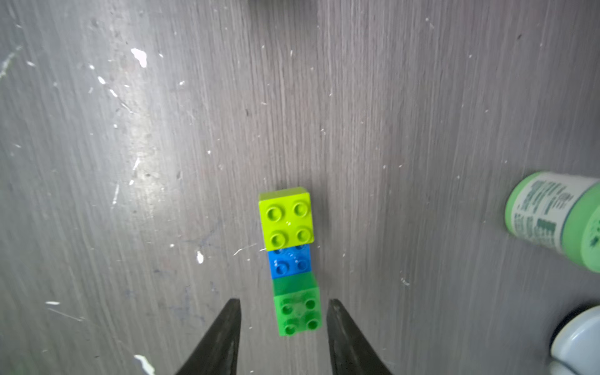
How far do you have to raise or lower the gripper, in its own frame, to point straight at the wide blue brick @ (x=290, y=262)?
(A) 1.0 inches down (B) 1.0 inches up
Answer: A
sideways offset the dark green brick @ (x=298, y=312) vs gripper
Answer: 0.2 inches to the right
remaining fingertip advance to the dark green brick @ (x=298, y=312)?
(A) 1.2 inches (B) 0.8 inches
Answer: A
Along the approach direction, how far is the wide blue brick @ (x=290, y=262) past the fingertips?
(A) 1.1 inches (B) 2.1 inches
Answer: B
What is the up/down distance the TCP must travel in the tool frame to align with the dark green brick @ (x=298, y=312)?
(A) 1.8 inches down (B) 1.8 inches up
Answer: A
